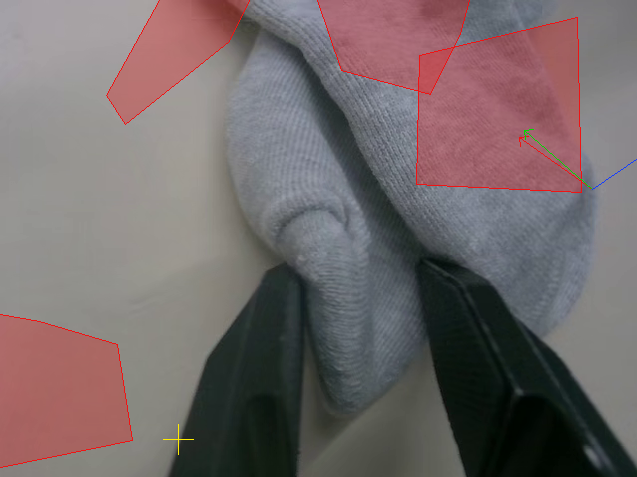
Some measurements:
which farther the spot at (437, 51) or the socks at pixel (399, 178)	the spot at (437, 51)
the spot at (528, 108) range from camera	0.119 metres
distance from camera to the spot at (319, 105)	0.100 metres
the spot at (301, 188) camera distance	0.086 metres
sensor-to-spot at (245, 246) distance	0.088 metres
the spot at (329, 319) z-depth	0.082 metres
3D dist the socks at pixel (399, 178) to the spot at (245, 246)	0.039 metres
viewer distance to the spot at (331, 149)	0.098 metres
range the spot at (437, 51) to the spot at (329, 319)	0.089 metres
